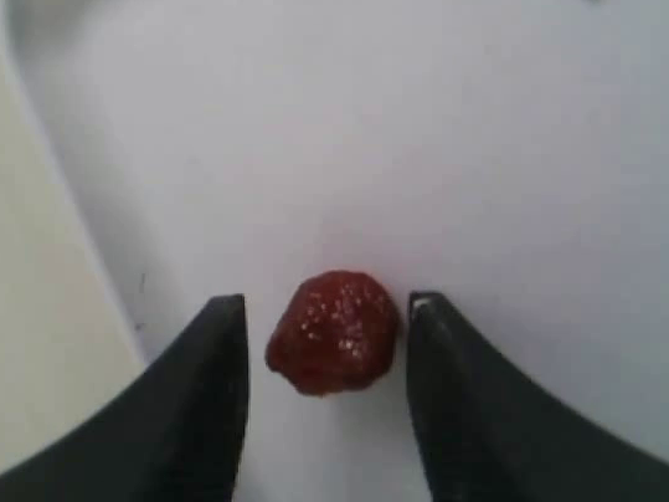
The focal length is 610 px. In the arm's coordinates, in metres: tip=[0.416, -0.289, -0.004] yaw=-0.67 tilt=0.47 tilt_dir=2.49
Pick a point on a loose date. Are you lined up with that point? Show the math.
Loose date: pixel (334, 332)
Where the gripper would land: (332, 334)
Error right in the picture ≈ 0.000 m
Error up in the picture ≈ 0.000 m
Picture right, in the arm's axes = (cos(yaw), sin(yaw)) = (cos(-0.67), sin(-0.67)) = (0.784, -0.621)
Picture up, in the arm's axes = (-sin(yaw), cos(yaw)) = (0.621, 0.784)
Move = error right × picture right + error up × picture up = 0.000 × (0.784, -0.621) + 0.000 × (0.621, 0.784) = (0.000, 0.000) m
Target = tip + move = (0.416, -0.289) + (0.000, 0.000) = (0.416, -0.289) m
Distance to move = √(0.000² + 0.000²) = 0.000 m
Lined up (within 0.02 m)? 0.000 < 0.02, so yes
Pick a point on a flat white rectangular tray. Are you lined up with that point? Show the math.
Flat white rectangular tray: pixel (236, 92)
Where the gripper would land: (332, 334)
Error right in the picture ≈ -0.030 m
Error up in the picture ≈ 0.043 m
Picture right, in the arm's axes = (cos(yaw), sin(yaw)) = (cos(-0.67), sin(-0.67)) = (0.784, -0.621)
Picture up, in the arm's axes = (-sin(yaw), cos(yaw)) = (0.621, 0.784)
Move = error right × picture right + error up × picture up = -0.030 × (0.784, -0.621) + 0.043 × (0.621, 0.784) = (0.003, 0.052) m
Target = tip + move = (0.416, -0.289) + (0.003, 0.052) = (0.419, -0.237) m
Distance to move = √(0.003² + 0.052²) = 0.052 m
Lined up (within 0.02 m)? 0.052 ≥ 0.02, so no
